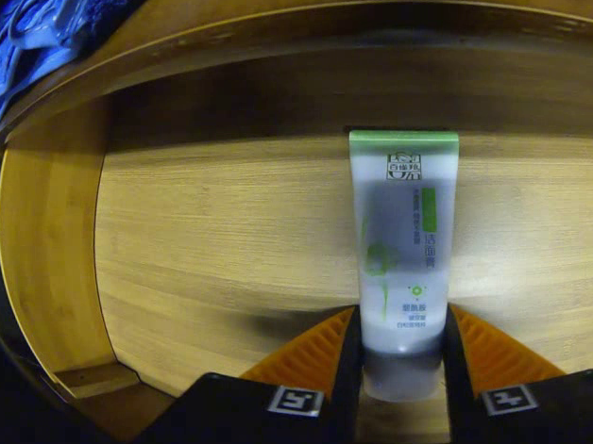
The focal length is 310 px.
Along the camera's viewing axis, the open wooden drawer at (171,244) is 8 inches out.
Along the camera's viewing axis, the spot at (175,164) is 8 inches out.
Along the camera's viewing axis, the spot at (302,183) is 6 inches out.
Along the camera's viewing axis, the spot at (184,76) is 8 inches out.
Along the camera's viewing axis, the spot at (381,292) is 5 inches out.
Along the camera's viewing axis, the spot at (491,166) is 5 inches out.
